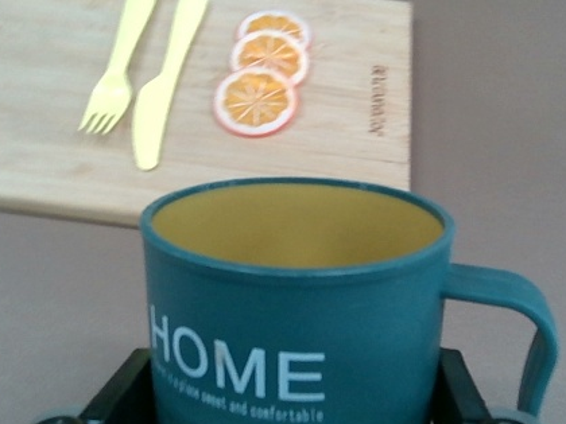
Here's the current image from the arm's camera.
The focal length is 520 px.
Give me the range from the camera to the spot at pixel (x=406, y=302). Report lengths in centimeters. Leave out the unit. 11.2
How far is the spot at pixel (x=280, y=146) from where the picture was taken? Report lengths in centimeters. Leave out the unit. 35.1
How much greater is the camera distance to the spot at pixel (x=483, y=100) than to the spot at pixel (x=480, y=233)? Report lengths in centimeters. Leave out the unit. 6.2
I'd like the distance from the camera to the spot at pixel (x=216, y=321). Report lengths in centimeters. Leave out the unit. 11.0
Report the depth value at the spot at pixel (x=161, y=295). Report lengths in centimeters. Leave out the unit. 11.9
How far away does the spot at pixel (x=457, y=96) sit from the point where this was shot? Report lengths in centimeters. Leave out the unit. 39.8
